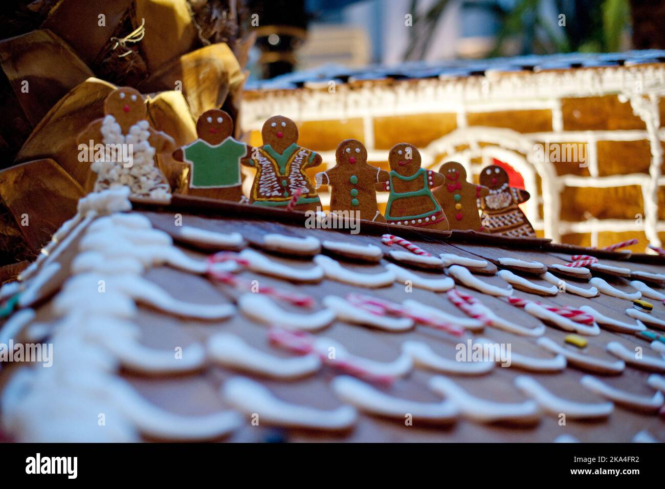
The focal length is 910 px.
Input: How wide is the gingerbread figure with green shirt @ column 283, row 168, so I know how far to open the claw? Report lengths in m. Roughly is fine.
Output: 0.11 m.
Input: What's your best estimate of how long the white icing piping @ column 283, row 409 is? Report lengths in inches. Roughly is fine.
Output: 4 in.
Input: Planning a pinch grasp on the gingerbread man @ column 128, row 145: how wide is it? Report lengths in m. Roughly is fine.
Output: 0.09 m.
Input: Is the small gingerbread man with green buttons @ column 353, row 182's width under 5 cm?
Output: No.
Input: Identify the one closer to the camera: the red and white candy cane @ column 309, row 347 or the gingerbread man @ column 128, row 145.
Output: The red and white candy cane.
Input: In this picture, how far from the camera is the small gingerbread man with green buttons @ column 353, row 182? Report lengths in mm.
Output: 1306 mm.
